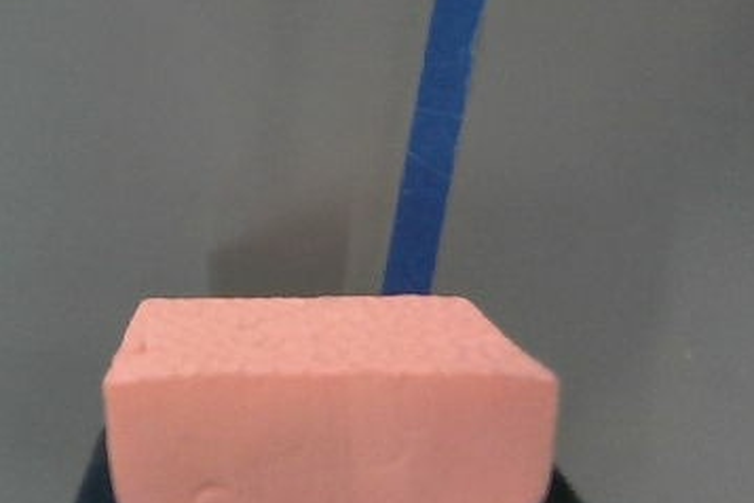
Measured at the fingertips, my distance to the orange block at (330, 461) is 41 millimetres.
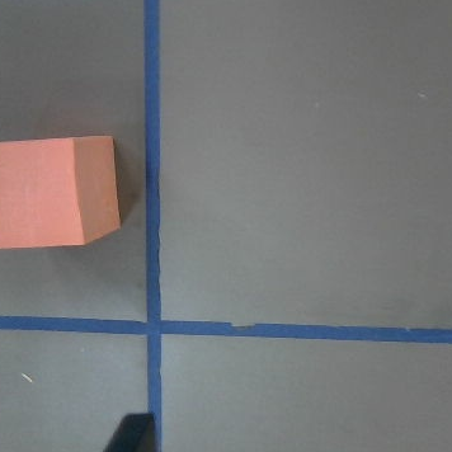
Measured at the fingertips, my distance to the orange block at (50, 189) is 240 millimetres.
